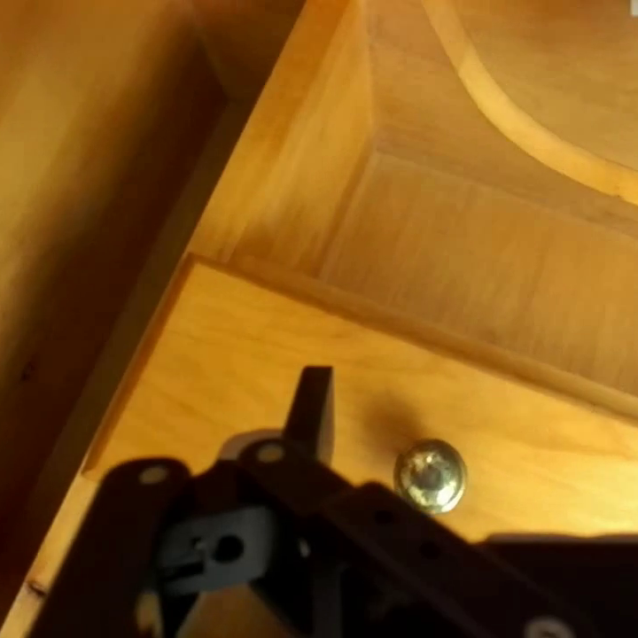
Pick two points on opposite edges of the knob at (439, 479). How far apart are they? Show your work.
Physical span: about 2.2 cm
Opposite edges: (401, 454), (463, 495)
Apparent span = sqrt((463 - 401)^2 + (495 - 454)^2) = 74 px
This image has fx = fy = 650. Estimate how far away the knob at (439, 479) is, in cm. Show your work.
Depth = focal length * physical span / apparent span = 650 * 2.2 / 74 = 19.3 cm
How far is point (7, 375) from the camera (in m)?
0.310
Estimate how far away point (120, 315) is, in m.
0.386
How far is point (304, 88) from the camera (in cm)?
26.4
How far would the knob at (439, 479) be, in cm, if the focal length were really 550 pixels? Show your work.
Depth = focal length * physical span / apparent span = 550 * 2.2 / 74 = 16.4 cm
